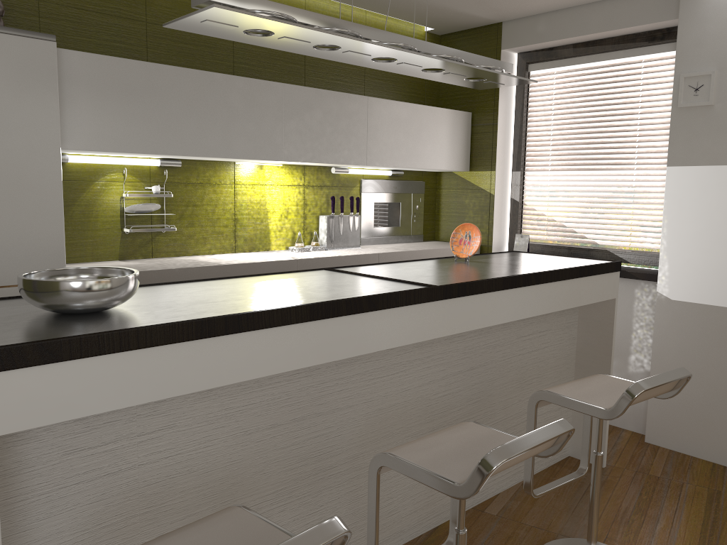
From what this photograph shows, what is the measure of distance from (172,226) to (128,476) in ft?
6.42

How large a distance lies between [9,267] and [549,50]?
3603 millimetres

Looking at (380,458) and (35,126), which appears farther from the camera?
(35,126)

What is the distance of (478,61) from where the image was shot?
2773mm

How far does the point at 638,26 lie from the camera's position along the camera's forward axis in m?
3.77

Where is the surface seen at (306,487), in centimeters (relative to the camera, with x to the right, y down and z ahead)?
(-20, 77, 225)

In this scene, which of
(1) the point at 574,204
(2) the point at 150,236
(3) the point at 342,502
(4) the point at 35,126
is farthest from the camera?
(1) the point at 574,204

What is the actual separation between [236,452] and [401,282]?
871mm

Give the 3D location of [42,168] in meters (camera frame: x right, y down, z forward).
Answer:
(-1.33, -0.43, 2.60)

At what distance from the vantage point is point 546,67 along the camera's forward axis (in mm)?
4407

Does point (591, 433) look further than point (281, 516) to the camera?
Yes

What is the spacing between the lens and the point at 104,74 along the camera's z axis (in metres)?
2.85

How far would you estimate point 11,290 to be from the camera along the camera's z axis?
2.57 meters

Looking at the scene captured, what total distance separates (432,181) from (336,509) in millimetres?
3109

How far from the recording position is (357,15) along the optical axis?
4252 mm

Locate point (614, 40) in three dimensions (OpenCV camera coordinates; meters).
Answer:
(1.60, -1.48, 4.02)

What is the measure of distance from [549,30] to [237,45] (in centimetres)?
205

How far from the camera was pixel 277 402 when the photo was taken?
83.5 inches

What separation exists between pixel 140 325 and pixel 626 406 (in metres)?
1.57

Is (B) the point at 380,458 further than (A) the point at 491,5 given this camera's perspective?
No

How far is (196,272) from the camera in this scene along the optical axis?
313 centimetres

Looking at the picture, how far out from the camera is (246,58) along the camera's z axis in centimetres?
372

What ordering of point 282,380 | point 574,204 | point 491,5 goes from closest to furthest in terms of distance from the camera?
point 282,380, point 491,5, point 574,204
